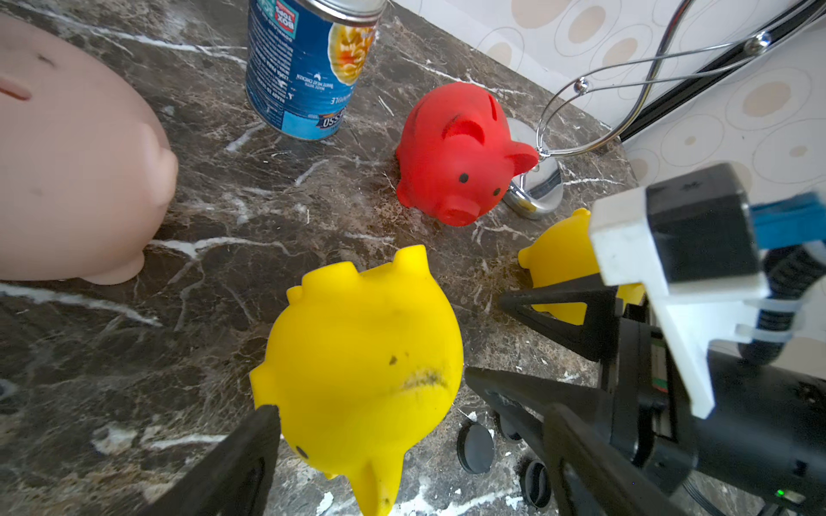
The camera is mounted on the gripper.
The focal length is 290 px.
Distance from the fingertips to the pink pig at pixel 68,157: 0.15 metres.
